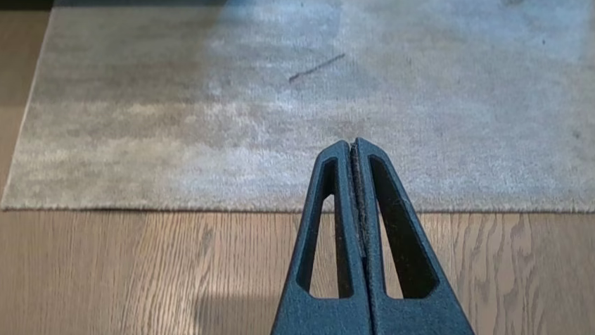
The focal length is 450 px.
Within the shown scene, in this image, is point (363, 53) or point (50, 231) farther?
point (363, 53)

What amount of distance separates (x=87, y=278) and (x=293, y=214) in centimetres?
33.1

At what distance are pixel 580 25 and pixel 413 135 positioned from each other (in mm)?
400

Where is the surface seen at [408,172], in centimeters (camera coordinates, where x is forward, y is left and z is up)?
(73.2, -18.2, -0.9)

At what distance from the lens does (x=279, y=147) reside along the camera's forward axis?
761mm

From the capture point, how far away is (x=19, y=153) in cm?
78.1

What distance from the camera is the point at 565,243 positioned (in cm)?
68.3

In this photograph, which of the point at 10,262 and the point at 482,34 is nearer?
the point at 10,262

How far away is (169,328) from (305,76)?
0.469 metres

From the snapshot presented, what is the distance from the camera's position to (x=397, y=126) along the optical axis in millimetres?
765

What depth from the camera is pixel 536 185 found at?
716 millimetres

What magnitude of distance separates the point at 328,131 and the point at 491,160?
0.275 metres

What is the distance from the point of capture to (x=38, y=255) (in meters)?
0.722

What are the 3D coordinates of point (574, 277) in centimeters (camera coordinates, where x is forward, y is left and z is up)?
(66.4, -41.9, -16.7)

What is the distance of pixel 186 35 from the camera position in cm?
85.4

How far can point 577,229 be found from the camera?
0.690 m

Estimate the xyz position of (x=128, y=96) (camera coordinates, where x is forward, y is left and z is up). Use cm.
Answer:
(81.0, 29.7, 12.5)

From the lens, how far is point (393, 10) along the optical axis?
0.858m

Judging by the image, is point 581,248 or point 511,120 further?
point 511,120

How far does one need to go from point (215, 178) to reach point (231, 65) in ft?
0.715

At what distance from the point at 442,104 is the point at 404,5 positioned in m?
0.222
